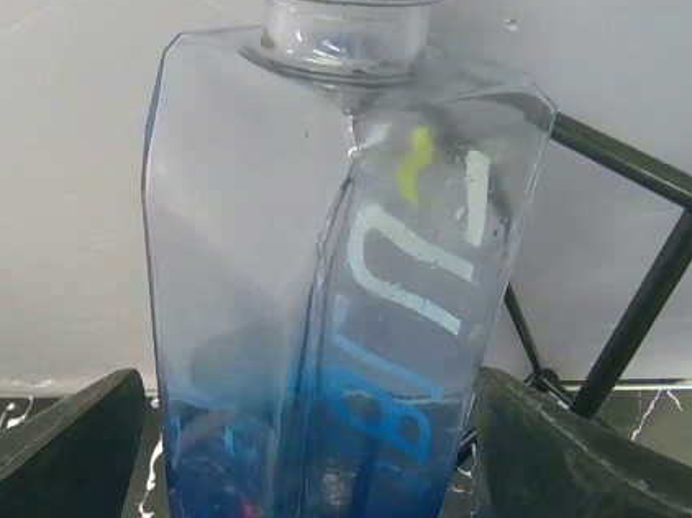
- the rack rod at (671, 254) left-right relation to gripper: Right
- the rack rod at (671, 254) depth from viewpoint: 4.2 inches
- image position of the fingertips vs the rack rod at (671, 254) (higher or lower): Lower
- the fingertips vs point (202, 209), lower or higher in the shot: Lower
